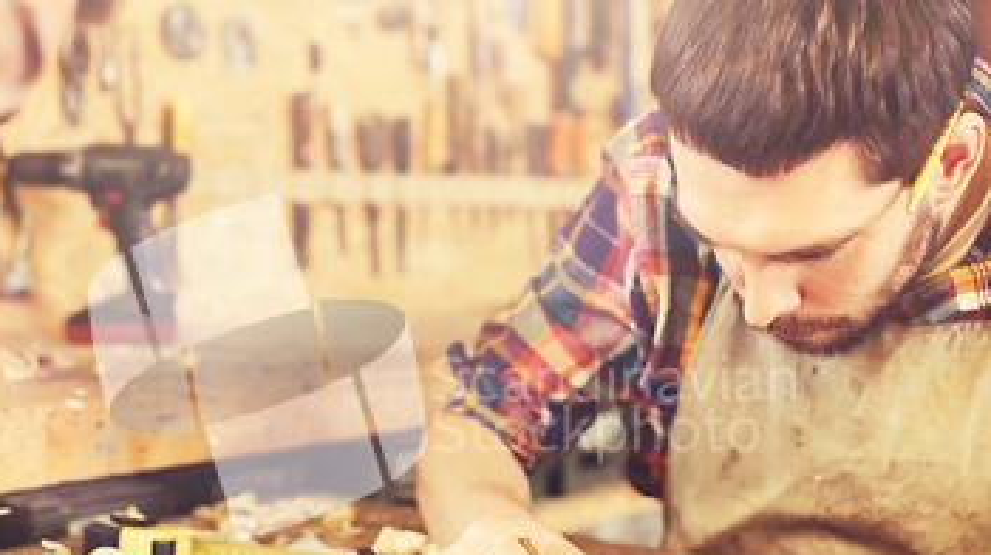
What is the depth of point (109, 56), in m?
1.680
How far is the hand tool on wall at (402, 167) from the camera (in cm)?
214.6
